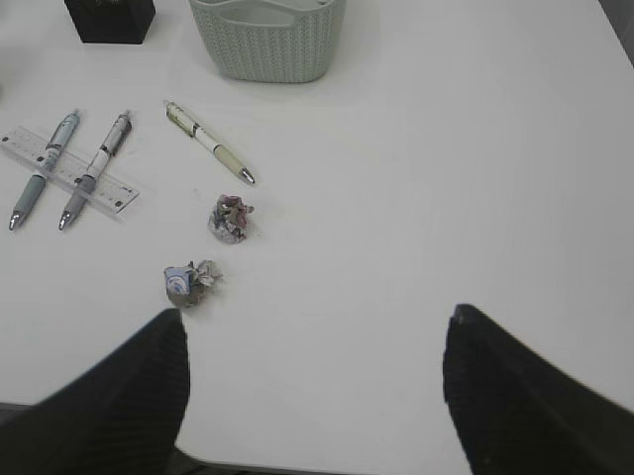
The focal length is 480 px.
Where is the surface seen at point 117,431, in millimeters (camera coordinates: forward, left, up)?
(80, 33, -35)

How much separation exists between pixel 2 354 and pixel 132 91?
0.956ft

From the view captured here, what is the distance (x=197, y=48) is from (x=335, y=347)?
1.292 ft

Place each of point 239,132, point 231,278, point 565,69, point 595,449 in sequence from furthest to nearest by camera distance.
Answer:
point 565,69 > point 239,132 > point 231,278 > point 595,449

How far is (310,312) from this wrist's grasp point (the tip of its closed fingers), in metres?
0.248

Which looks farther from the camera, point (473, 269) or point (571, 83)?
point (571, 83)

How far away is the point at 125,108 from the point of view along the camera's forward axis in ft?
1.656

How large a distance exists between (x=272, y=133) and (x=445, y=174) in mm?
171

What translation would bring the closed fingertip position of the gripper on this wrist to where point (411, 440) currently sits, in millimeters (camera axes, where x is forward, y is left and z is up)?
(190, -60, -115)

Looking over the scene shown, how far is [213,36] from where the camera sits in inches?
18.90

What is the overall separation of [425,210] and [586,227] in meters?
0.133

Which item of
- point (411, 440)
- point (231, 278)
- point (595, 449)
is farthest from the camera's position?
point (231, 278)

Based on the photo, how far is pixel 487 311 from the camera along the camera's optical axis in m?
0.364

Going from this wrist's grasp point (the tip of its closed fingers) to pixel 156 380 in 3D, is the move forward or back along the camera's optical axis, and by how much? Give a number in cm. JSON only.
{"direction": "back", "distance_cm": 2.5}

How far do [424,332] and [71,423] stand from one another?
309 mm

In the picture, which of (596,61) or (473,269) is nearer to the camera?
(473,269)

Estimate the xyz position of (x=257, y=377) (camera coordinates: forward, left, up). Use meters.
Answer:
(0.336, 0.043, -0.109)

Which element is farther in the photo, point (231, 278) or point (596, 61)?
point (596, 61)

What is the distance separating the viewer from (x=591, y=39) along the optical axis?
565 millimetres

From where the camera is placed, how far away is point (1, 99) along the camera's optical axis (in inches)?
20.25

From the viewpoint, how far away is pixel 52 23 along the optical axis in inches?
23.60

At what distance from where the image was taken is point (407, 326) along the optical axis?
0.358 metres

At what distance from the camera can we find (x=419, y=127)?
484 mm

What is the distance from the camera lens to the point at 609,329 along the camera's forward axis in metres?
0.355

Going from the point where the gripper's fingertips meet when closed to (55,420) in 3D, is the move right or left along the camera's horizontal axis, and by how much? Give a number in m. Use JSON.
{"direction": "left", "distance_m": 0.038}

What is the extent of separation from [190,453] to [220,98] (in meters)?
0.345

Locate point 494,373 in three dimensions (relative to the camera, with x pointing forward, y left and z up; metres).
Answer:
(0.091, -0.033, -0.029)
